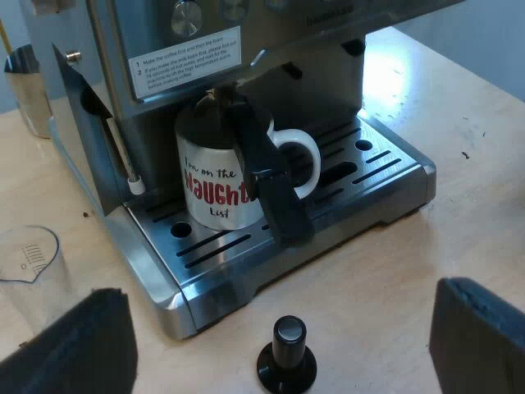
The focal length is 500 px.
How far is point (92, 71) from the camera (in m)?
0.29
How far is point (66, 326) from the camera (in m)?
0.10
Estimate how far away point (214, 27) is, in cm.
27.8
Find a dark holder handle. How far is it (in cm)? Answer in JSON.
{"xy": [271, 190], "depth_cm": 28.9}
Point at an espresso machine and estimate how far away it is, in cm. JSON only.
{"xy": [245, 49], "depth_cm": 30.0}
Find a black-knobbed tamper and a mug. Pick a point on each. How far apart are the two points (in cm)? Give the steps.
Black-knobbed tamper: pixel (287, 354), depth ≈ 37.4 cm
Mug: pixel (217, 177), depth ≈ 39.8 cm
Difference in the image plane ≈ 14.5 cm
Depth difference = 39.8 - 37.4 = 2.4 cm
Straight-line distance = sqrt(difference in the image plane^2 + depth difference^2) = sqrt(14.5^2 + 2.4^2) = 14.7 cm
